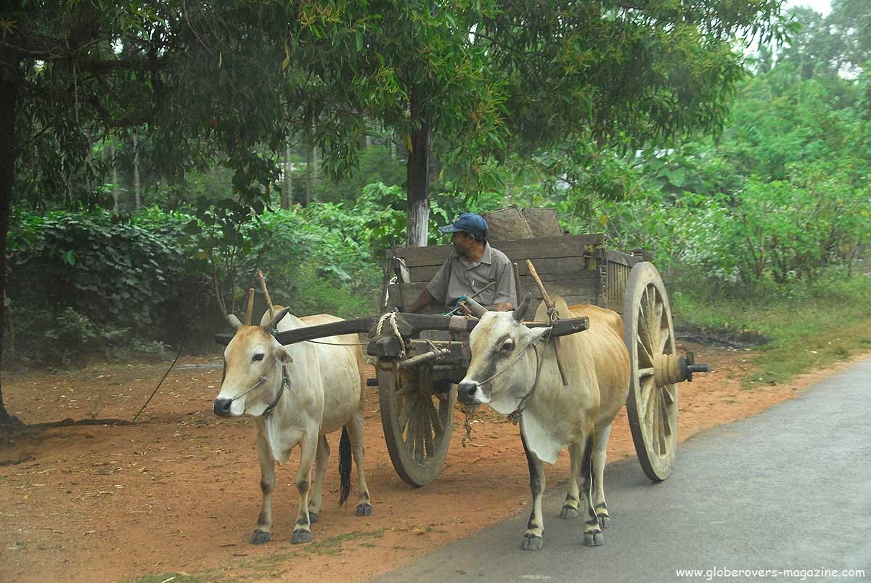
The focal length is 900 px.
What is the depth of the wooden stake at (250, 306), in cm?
562.1
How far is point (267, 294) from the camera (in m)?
5.471
